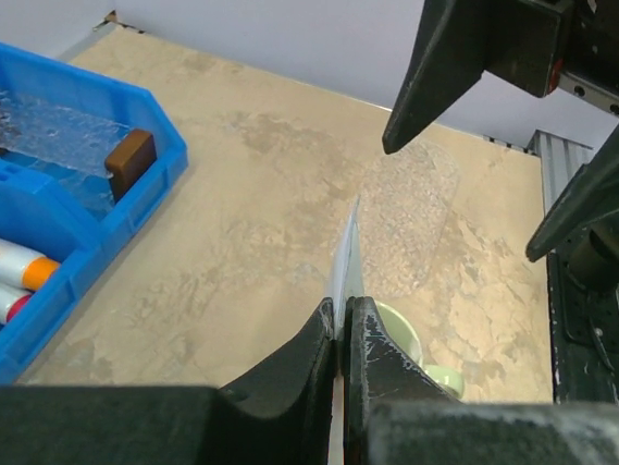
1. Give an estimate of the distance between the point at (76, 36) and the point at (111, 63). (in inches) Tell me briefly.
~3.8 in
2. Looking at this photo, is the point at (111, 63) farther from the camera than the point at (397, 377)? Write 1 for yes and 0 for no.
1
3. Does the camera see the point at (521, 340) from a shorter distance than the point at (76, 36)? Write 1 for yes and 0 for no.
1
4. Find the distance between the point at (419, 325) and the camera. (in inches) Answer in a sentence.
Its depth is about 18.9 in.
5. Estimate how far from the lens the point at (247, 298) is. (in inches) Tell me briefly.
Somewhere near 19.0 in.
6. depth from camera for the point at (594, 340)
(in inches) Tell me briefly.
Roughly 18.5 in from the viewpoint.
